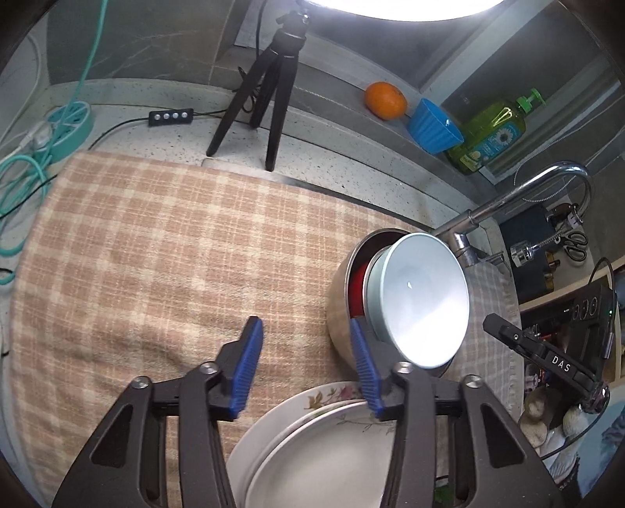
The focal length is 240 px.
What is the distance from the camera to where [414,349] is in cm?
15.6

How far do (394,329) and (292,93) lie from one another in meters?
0.338

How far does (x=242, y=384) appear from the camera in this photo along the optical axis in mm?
74

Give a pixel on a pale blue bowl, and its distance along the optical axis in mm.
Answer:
(426, 301), 188 mm

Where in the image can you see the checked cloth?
[156,254]

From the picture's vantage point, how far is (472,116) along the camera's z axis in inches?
14.48

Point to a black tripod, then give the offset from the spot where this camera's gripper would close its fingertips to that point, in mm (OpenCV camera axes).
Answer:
[266, 96], offset (-54, -248, 130)

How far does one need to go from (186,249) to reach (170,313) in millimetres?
59

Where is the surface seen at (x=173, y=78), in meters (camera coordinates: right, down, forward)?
(-0.201, -0.270, 0.239)

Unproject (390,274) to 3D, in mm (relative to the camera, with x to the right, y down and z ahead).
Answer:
(64, 12, 178)

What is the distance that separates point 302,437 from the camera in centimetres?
14.3

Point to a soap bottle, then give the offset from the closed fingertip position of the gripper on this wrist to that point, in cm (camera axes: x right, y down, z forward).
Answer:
[492,133], offset (36.6, -28.4, 19.0)

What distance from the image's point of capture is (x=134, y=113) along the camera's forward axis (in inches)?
9.81

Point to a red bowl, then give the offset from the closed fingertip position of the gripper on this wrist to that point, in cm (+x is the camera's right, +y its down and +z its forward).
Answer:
(358,281), offset (3.8, -1.8, 4.6)

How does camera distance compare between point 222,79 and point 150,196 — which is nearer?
point 150,196

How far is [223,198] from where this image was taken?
0.234m

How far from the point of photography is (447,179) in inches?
17.48

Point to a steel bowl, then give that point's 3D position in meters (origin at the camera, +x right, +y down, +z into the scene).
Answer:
(340, 313), at (0.023, 0.039, 0.168)

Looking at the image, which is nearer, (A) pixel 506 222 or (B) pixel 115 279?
(B) pixel 115 279

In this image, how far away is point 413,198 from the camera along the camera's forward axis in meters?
0.447

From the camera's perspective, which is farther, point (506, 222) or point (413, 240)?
point (506, 222)

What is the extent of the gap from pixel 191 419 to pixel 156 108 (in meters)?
0.413

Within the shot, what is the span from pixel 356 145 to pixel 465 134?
0.263 meters
